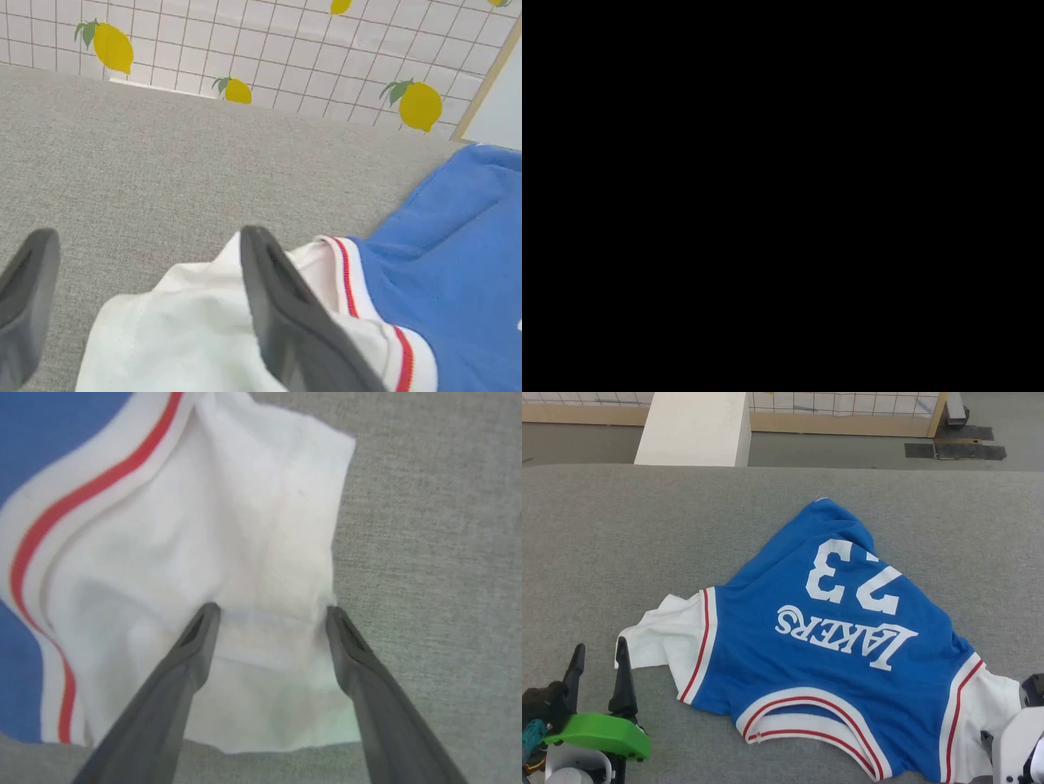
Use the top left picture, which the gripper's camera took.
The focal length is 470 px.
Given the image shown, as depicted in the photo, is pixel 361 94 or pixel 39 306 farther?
pixel 361 94

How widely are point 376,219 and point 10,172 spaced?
8.67 inches

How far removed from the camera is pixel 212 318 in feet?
0.62

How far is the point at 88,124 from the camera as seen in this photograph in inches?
12.43

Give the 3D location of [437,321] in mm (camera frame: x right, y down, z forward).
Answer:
(79, 58, 238)

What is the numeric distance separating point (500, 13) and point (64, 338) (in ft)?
3.03

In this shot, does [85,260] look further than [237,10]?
No

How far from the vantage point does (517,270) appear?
285 mm

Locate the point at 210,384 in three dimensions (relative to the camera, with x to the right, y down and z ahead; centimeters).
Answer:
(-1.9, 7.2, 17.7)

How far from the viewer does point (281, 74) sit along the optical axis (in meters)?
0.92

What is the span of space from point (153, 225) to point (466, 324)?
156mm

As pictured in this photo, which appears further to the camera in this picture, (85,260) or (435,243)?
(435,243)

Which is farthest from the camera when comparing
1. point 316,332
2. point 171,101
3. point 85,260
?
point 171,101

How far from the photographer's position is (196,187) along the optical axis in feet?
0.92

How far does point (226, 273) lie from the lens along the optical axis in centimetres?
20.9

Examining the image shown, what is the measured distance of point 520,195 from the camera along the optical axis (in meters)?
0.33

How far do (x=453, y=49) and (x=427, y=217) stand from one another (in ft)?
2.33

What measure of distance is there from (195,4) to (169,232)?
27.40 inches

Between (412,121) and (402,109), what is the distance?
0.03m

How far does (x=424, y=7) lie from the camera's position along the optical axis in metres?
0.87

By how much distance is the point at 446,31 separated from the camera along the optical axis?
2.953 ft

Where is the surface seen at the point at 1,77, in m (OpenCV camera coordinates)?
(-0.217, -0.104, 0.357)

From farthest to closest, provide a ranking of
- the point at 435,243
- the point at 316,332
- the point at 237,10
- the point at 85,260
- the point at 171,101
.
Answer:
1. the point at 237,10
2. the point at 171,101
3. the point at 435,243
4. the point at 85,260
5. the point at 316,332
